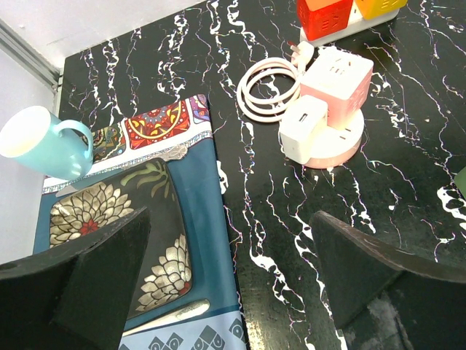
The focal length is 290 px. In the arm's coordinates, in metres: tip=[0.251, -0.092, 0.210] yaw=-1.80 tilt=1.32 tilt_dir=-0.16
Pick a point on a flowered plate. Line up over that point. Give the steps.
Flowered plate: at (144, 185)
Where the gripper would land: (277, 268)
Gap right in the picture ≈ -0.178 m
Gap up in the picture ≈ 0.116 m
Picture right, in the arm's axes = (cos(yaw), sin(yaw)) = (cos(-1.80), sin(-1.80)) = (-0.227, -0.974)
Picture up, in the arm's axes = (-sin(yaw), cos(yaw)) = (0.974, -0.227)
Move = gap right × picture right + gap up × picture up = -0.178 × (-0.227, -0.974) + 0.116 × (0.974, -0.227) = (0.153, 0.147) m
Goal = tip + move = (0.251, -0.092) + (0.153, 0.147) = (0.404, 0.055) m
Distance to move = √(0.153² + 0.147²) = 0.212 m
Lined up before the move (within 0.02 m)? 0.212 ≥ 0.02, so no
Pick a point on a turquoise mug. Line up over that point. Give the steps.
Turquoise mug: at (42, 142)
Where the gripper would land: (277, 268)
Gap right in the picture ≈ -0.286 m
Gap up in the picture ≈ 0.151 m
Picture right, in the arm's axes = (cos(yaw), sin(yaw)) = (cos(-1.80), sin(-1.80)) = (-0.227, -0.974)
Picture up, in the arm's axes = (-sin(yaw), cos(yaw)) = (0.974, -0.227)
Move = gap right × picture right + gap up × picture up = -0.286 × (-0.227, -0.974) + 0.151 × (0.974, -0.227) = (0.212, 0.244) m
Goal = tip + move = (0.251, -0.092) + (0.212, 0.244) = (0.463, 0.152) m
Distance to move = √(0.212² + 0.244²) = 0.323 m
Lined up before the move (within 0.02 m)? 0.323 ≥ 0.02, so no
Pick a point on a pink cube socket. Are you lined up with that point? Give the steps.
Pink cube socket: at (337, 79)
Where the gripper would land: (277, 268)
Gap right in the picture ≈ 0.086 m
Gap up in the picture ≈ 0.180 m
Picture right, in the arm's axes = (cos(yaw), sin(yaw)) = (cos(-1.80), sin(-1.80)) = (-0.227, -0.974)
Picture up, in the arm's axes = (-sin(yaw), cos(yaw)) = (0.974, -0.227)
Move = gap right × picture right + gap up × picture up = 0.086 × (-0.227, -0.974) + 0.180 × (0.974, -0.227) = (0.156, -0.125) m
Goal = tip + move = (0.251, -0.092) + (0.156, -0.125) = (0.407, -0.217) m
Distance to move = √(0.156² + (-0.125)²) = 0.200 m
Lined up (within 0.02 m)? 0.200 ≥ 0.02, so no
